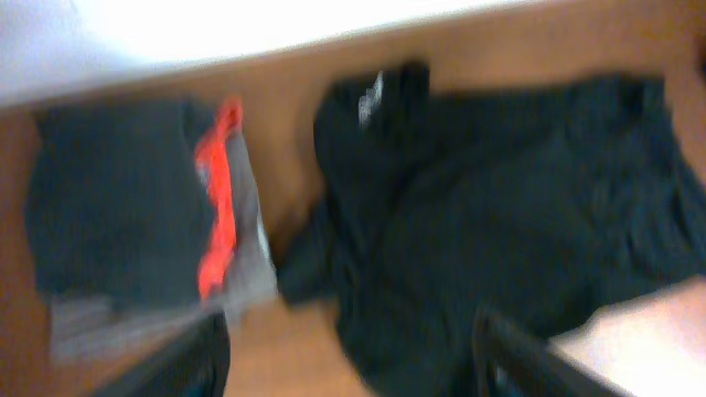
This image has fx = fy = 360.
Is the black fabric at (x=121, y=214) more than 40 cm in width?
nope
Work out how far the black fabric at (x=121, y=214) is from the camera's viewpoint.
about 36.6 cm
